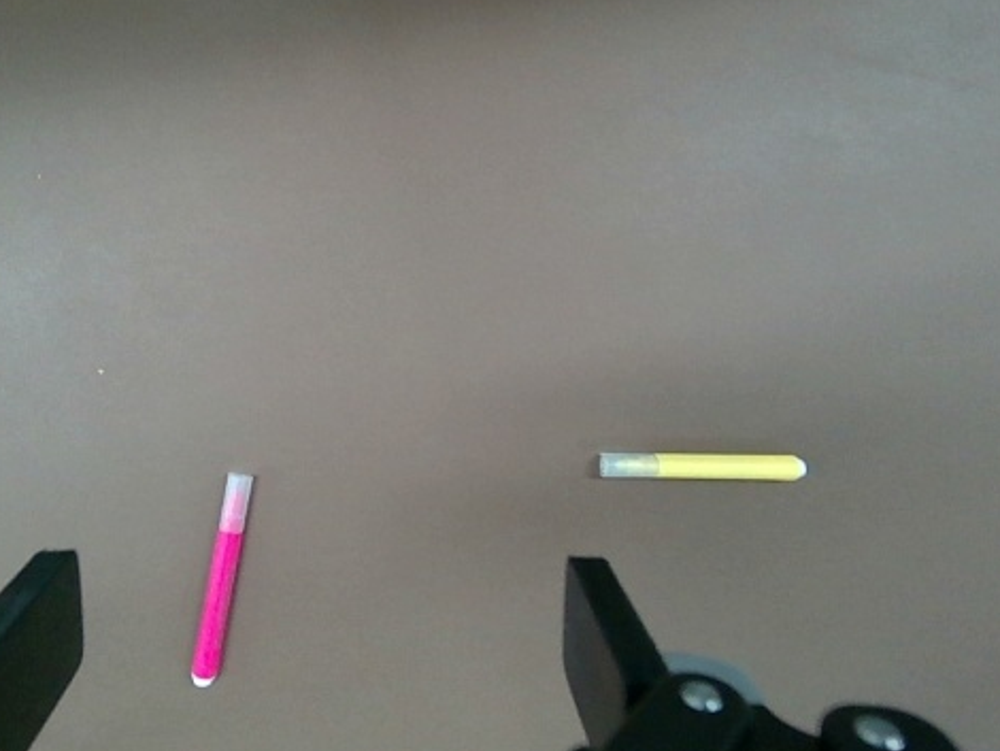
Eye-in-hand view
From the point of view of a person staring straight into this camera, is the magenta pen near (218, 607) toward their left or right?
right
As the camera sees it, on which side, right or left, is the magenta pen near (218, 607) free to be touched without a sideways swipe also catching the yellow pen near (701, 466)?
left
To keep the yellow pen near (701, 466) in view, which half of the photo should you cover, the left or right?
left
If your eyes travel down the frame, which of the yellow pen near (701, 466) or the magenta pen near (218, 607) is the final one they meet?
the magenta pen
